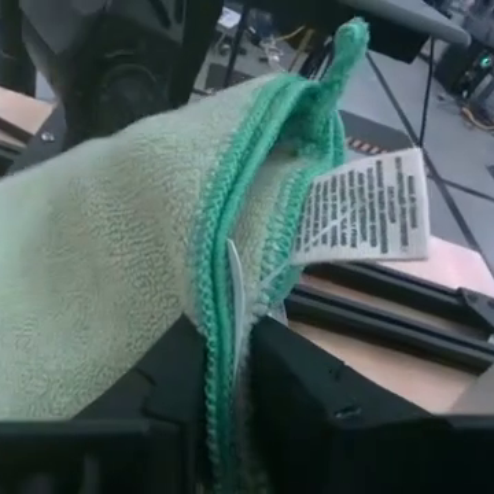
With respect to the gripper tips, the lateral displacement of the white tag is 31 mm to the right.
For the jaws to point directly at the white tag, the camera frame direction is up.
